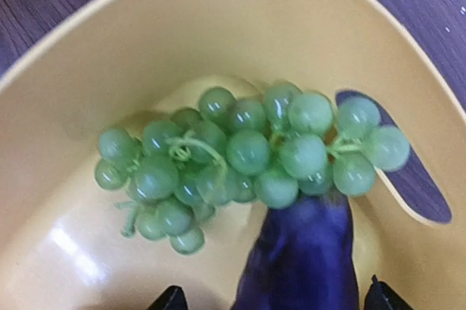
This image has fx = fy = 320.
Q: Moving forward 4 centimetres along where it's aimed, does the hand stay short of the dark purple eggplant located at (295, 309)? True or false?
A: false
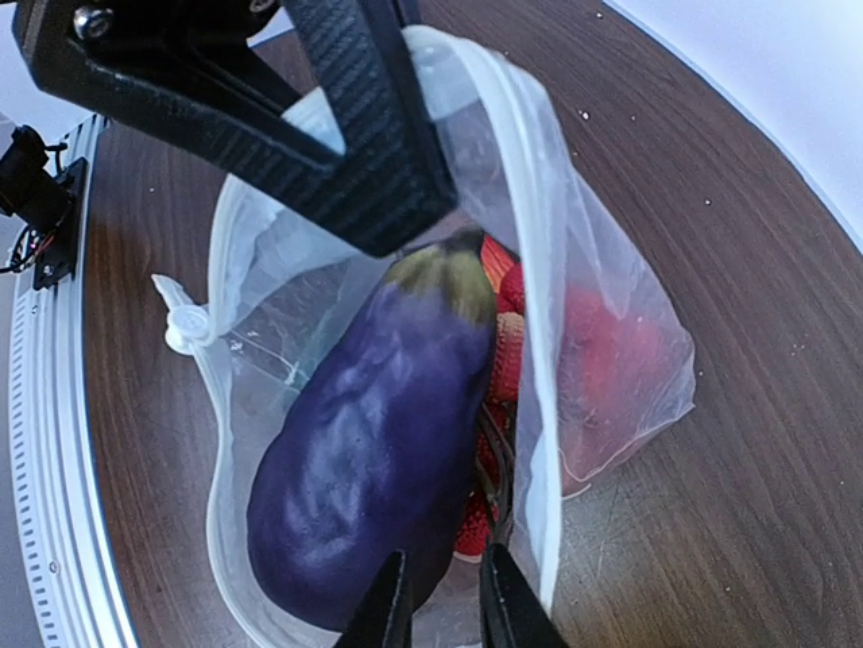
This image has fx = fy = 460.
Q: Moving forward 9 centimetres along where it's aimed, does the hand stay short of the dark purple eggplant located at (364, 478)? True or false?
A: false
